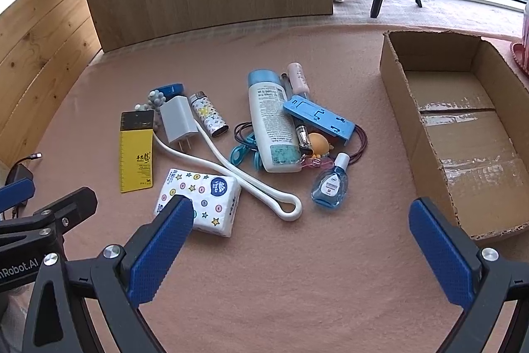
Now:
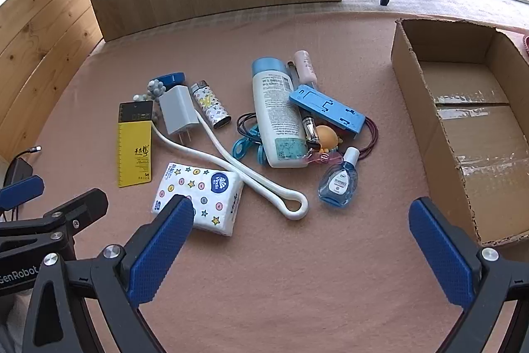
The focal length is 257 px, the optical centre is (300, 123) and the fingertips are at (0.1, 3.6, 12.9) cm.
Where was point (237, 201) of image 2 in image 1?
[235, 203]
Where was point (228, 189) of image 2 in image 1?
[227, 192]
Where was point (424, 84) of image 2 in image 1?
[409, 93]
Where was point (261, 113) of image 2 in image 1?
[257, 122]
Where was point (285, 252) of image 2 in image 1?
[281, 250]
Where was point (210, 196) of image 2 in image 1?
[210, 199]
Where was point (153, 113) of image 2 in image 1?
[154, 122]
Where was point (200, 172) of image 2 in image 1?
[200, 177]
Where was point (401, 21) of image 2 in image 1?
[389, 33]
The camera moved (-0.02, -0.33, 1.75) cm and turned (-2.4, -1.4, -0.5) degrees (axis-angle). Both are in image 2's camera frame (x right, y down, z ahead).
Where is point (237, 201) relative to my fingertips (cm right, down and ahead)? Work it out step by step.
In image 1: (235, 203)
Lens distortion: too large to triangulate
Depth ≈ 21.2 cm
Right of the camera ≈ -5.5 cm
Down from the camera ≈ 6.7 cm
From the fingertips = (right, down, depth) - fingertips = (-5.5, 6.7, 21.2) - (0.1, 3.6, 12.9) = (-5.6, 3.1, 8.3) cm
Would closing now pinch that exact spot? no
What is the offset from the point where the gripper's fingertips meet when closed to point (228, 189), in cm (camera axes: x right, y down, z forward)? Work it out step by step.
In image 1: (227, 192)
Lens distortion: small
Corrected for the turn = (227, 192) rotated by (2.4, 1.4, 0.5) degrees = (234, 180)
Disparity in y = 180 - 189 = -9 px, too small to triangulate
Depth ≈ 20.4 cm
Right of the camera ≈ -6.0 cm
Down from the camera ≈ 5.5 cm
From the fingertips = (right, down, depth) - fingertips = (-6.0, 5.5, 20.4) - (0.1, 3.6, 12.9) = (-6.1, 1.9, 7.5) cm
Would closing now pinch that exact spot? no
